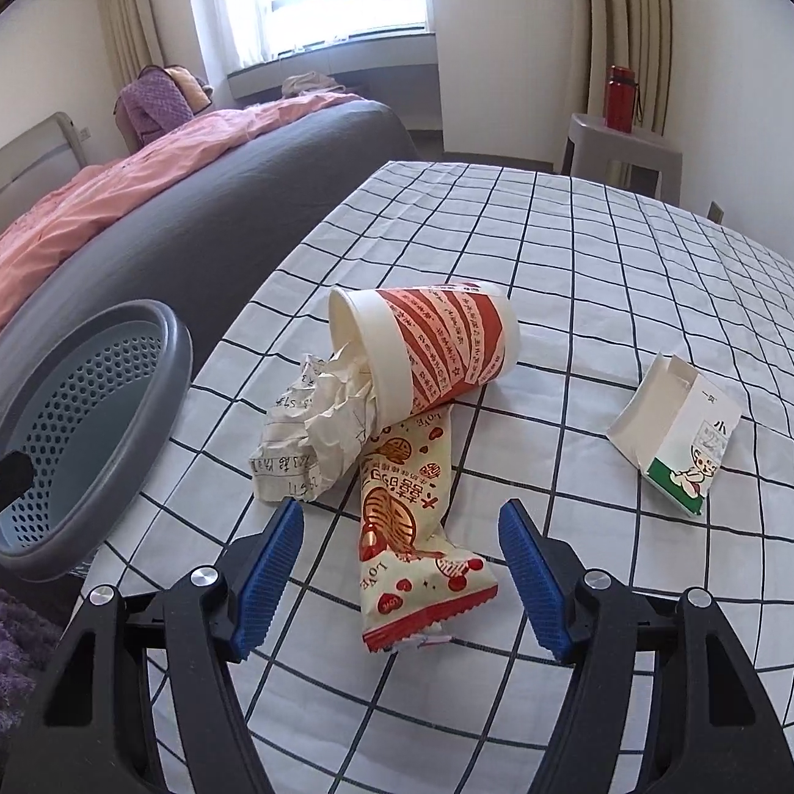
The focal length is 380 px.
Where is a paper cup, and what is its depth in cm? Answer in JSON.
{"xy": [433, 342], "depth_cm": 15.6}
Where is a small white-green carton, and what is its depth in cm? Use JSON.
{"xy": [677, 422], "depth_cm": 15.2}
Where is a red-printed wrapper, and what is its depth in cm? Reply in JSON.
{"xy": [419, 580], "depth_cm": 11.0}
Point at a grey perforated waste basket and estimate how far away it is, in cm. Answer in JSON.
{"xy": [94, 417], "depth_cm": 32.7}
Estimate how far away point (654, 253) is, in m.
0.287
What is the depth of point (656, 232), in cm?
31.7
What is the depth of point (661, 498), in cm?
15.5
